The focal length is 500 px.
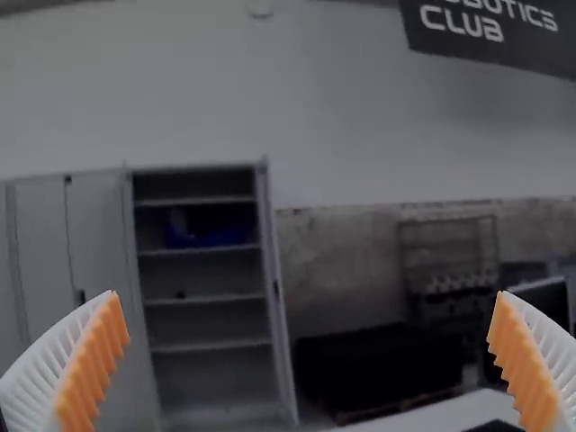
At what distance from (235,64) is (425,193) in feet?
6.920

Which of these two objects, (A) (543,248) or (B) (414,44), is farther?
(A) (543,248)

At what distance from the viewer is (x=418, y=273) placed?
14.750ft

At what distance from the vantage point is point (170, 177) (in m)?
3.797

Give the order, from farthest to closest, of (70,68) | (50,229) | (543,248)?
(543,248)
(70,68)
(50,229)

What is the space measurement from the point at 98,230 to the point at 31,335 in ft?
3.308

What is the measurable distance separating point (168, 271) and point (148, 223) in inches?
16.16

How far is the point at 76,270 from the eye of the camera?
3.253 m

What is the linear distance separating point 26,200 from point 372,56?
11.145 ft

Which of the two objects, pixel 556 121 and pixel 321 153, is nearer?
pixel 321 153

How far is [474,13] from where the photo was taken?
12.530 ft

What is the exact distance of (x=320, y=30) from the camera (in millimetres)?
4388

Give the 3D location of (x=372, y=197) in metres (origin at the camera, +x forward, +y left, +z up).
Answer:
(4.402, -0.516, 0.243)

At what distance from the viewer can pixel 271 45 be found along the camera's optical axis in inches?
165.50

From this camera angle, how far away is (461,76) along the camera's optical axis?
485.8 centimetres

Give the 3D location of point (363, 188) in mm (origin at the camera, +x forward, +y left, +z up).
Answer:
(4386, -434, 321)

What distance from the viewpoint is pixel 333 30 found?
4430 millimetres

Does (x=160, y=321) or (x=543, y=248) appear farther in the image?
(x=543, y=248)

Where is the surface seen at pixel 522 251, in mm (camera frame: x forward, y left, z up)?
(4863, -2218, -284)

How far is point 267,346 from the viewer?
13.081 ft

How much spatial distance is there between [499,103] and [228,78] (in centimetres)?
292.0

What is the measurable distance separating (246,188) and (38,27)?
8.346 ft

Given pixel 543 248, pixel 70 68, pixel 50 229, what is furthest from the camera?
pixel 543 248
